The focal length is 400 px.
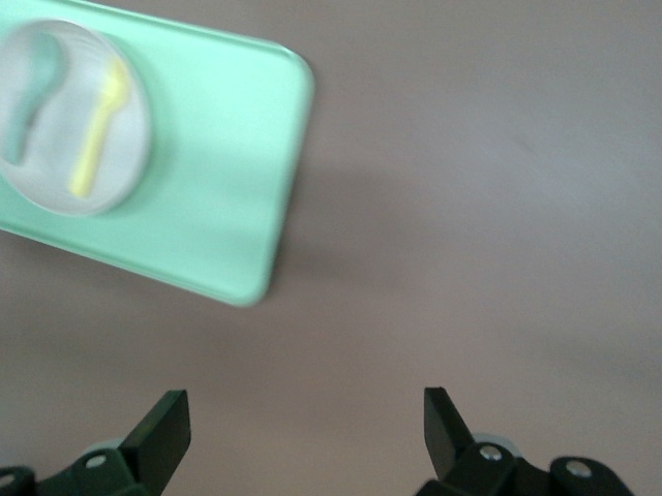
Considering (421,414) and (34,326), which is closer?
(421,414)

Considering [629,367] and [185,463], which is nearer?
[629,367]

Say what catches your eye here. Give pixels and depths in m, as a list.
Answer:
- tray [228,155]: 0.417 m

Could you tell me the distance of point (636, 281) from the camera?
0.364m

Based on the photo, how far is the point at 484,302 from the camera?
0.394 m

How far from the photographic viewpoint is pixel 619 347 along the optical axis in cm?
37.7

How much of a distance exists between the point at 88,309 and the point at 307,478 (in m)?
0.335

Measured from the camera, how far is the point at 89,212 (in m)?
0.434

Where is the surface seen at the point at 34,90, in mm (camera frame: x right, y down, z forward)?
(-318, -170, 422)

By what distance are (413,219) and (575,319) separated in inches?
7.17

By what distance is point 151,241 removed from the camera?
1.482 feet

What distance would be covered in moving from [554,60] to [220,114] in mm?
316

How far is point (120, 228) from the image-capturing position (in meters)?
0.455

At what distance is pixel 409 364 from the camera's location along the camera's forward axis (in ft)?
1.378

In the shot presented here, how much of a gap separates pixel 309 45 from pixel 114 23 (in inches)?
8.22

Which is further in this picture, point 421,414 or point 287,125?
point 421,414

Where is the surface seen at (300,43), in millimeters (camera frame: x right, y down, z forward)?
(-32, -198, 382)

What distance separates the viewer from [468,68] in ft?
1.177
